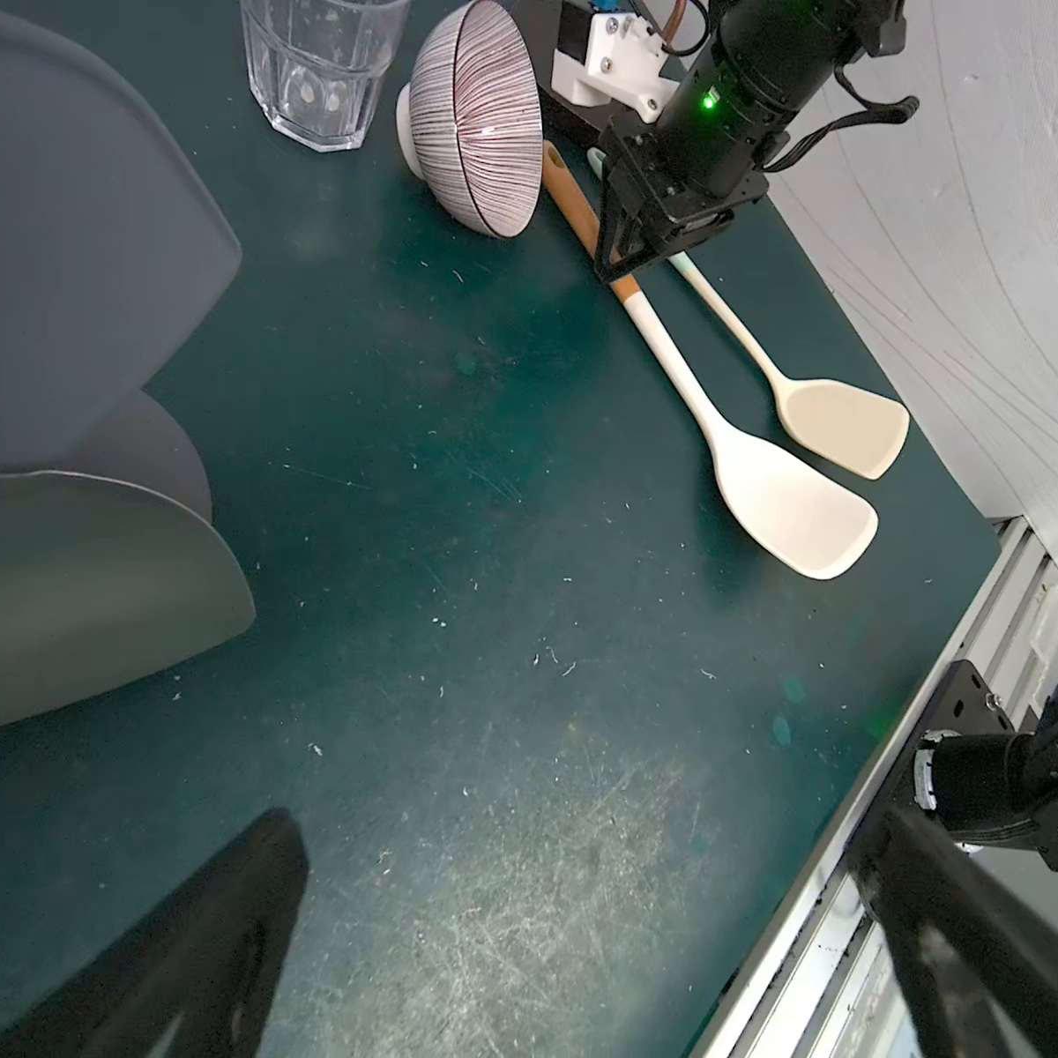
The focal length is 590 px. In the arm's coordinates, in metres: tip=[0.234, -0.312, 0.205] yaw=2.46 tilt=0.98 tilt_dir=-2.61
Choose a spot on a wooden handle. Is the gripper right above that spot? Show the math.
Wooden handle: at (571, 198)
Spot straight below the gripper: (382, 817)
Offset right in the image ~ 0.073 m
Offset up in the image ~ 0.354 m
Image right, in the arm's axes = (cos(yaw), sin(yaw)) = (cos(2.46), sin(2.46)) = (-0.777, 0.630)
Image up, in the arm's axes = (-sin(yaw), cos(yaw)) = (-0.630, -0.777)
Move = offset right * image right + offset up * image up = 0.073 * (-0.777, 0.630) + 0.354 * (-0.630, -0.777) = (-0.280, -0.229) m
Goal = tip + move = (0.234, -0.312) + (-0.280, -0.229) = (-0.046, -0.541) m
Distance to move = sqrt((-0.280)**2 + (-0.229)**2) = 0.362 m
Lined up (within 0.02 m)? 0.362 >= 0.02, so no
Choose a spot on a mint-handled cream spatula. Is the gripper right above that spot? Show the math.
Mint-handled cream spatula: at (843, 427)
Spot straight below the gripper: (382, 817)
Offset right in the image ~ 0.290 m
Offset up in the image ~ 0.238 m
Image right, in the arm's axes = (cos(yaw), sin(yaw)) = (cos(2.46), sin(2.46)) = (-0.777, 0.630)
Image up, in the arm's axes = (-sin(yaw), cos(yaw)) = (-0.630, -0.777)
Move = offset right * image right + offset up * image up = 0.290 * (-0.777, 0.630) + 0.238 * (-0.630, -0.777) = (-0.375, -0.002) m
Goal = tip + move = (0.234, -0.312) + (-0.375, -0.002) = (-0.141, -0.314) m
Distance to move = sqrt((-0.375)**2 + (-0.002)**2) = 0.375 m
Lined up (within 0.02 m)? 0.375 >= 0.02, so no
